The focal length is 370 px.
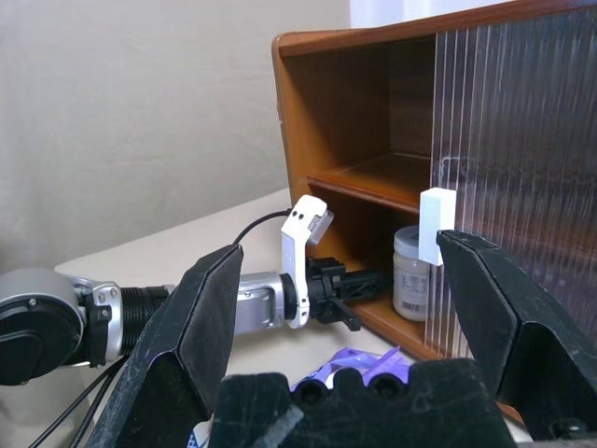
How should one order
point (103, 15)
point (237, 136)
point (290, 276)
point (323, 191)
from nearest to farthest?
point (290, 276)
point (323, 191)
point (103, 15)
point (237, 136)

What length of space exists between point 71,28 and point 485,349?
85.4 cm

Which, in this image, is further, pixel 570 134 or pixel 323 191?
pixel 323 191

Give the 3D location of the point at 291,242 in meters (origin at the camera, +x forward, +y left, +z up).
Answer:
(0.391, 0.005, -0.021)

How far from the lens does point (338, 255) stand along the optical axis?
54.3cm

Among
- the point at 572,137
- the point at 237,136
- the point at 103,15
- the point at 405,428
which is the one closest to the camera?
the point at 405,428

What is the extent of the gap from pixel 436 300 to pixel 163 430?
322mm

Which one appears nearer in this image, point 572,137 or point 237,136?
point 572,137

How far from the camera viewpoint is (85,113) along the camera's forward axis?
2.392 feet

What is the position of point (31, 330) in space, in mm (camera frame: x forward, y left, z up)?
(237, 174, -71)

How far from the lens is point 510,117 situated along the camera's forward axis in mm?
248

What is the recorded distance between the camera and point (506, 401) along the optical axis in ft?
0.240

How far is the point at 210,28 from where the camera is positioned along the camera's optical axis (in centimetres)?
80.3

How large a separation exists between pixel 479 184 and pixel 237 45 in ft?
2.403

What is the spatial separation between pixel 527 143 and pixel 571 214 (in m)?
0.054

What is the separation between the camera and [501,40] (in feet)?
0.780

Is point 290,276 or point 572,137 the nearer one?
point 572,137

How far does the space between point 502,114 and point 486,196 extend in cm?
6.1

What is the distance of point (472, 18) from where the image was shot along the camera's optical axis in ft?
0.736

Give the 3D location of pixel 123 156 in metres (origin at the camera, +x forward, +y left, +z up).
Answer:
(0.786, 0.371, 0.143)

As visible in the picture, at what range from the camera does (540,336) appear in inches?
2.58

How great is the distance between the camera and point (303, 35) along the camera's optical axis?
1.303 feet
